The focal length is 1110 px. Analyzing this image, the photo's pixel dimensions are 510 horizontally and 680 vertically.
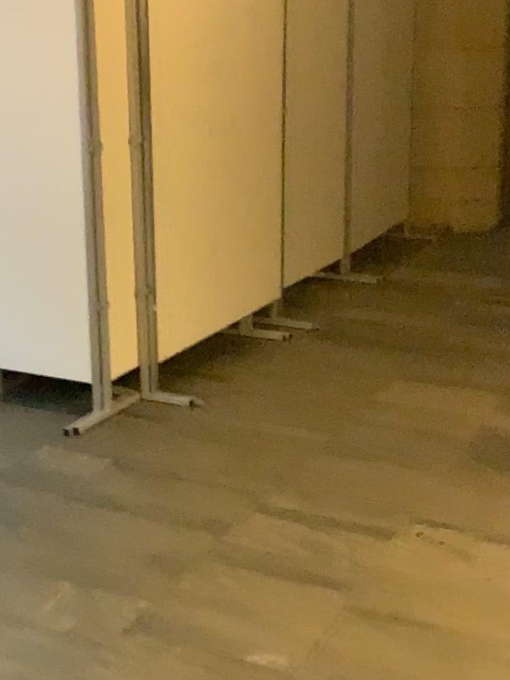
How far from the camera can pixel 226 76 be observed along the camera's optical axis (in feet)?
15.5

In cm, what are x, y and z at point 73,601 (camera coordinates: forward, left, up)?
(294, 48, -69)

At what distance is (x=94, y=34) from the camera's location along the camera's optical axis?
3911mm

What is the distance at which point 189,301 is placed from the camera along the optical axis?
4.69 m

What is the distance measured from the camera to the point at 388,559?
318 cm

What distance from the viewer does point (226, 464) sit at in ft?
12.6

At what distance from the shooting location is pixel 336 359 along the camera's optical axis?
4.87 meters

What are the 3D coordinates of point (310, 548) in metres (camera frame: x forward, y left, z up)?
(3.24, -0.16, -0.60)

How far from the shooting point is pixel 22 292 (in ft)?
14.0

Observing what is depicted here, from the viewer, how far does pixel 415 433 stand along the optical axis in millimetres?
4097

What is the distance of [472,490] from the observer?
3621 millimetres

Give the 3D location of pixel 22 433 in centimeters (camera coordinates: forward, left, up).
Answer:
(407, 86, -34)
